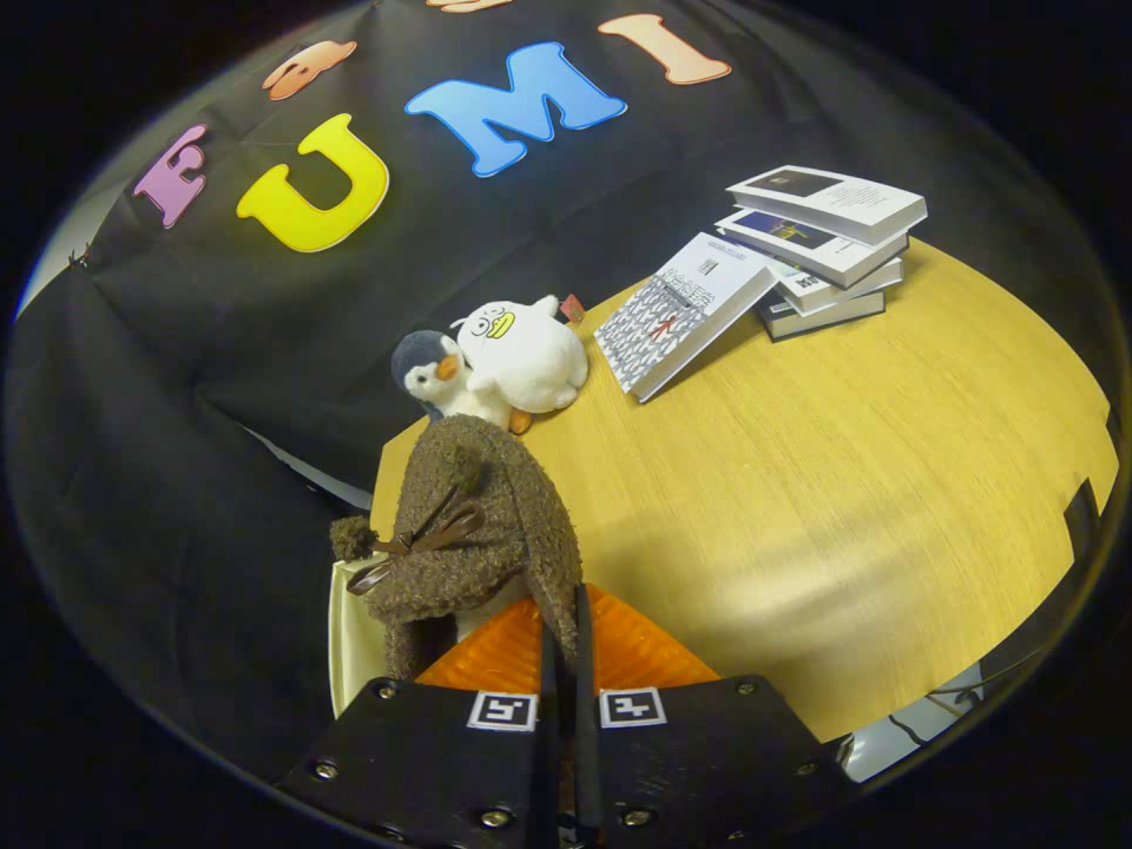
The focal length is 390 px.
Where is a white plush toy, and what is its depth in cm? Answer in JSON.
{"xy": [521, 349], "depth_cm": 48.1}
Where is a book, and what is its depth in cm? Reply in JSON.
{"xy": [715, 278], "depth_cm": 40.3}
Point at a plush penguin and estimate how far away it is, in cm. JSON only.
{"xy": [432, 375], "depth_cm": 45.9}
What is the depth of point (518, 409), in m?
0.55
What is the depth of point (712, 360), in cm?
44.3
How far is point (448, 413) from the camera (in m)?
0.50
